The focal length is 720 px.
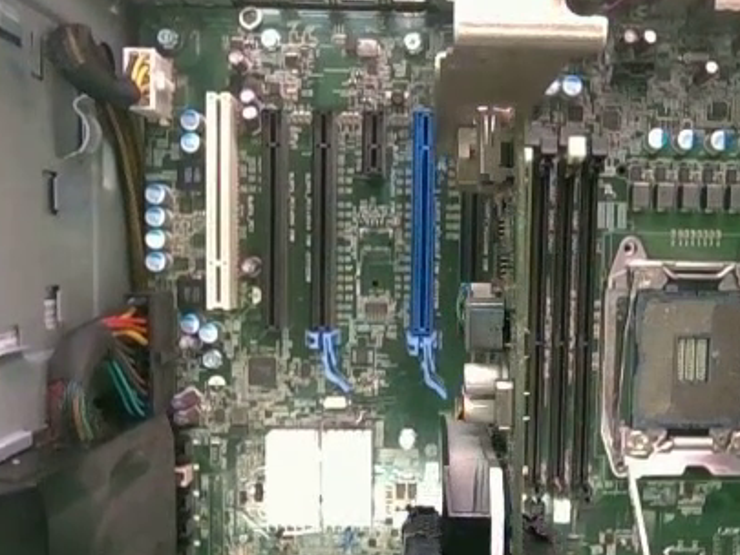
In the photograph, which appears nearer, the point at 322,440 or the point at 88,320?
the point at 88,320

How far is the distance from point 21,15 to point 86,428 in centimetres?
13.1

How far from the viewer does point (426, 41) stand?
0.300 m

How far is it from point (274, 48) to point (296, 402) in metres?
0.147

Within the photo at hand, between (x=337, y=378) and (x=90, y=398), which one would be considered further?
(x=337, y=378)

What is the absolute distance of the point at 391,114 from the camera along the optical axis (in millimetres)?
302

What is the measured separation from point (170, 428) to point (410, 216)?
0.441 feet

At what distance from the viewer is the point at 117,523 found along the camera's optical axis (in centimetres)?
23.8

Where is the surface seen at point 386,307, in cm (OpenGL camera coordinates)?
(0.8, -1.3, -30.3)

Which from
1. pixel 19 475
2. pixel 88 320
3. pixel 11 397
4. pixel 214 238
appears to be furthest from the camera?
pixel 214 238

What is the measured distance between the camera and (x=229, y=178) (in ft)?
0.978

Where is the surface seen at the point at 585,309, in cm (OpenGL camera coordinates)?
(9.1, -1.3, -29.6)

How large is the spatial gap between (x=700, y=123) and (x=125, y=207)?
0.241m

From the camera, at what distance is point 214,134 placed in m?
0.295

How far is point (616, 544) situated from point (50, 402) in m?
0.232

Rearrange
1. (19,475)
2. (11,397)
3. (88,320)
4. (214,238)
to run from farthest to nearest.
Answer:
1. (214,238)
2. (88,320)
3. (11,397)
4. (19,475)

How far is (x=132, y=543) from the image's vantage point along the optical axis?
24.9 cm

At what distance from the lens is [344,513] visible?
0.305 meters

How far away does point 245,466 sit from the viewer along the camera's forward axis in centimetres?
30.9

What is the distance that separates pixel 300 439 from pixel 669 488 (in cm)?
16.1

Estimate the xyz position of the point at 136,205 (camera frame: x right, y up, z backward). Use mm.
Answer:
(-94, 29, -305)

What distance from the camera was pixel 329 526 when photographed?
307 millimetres
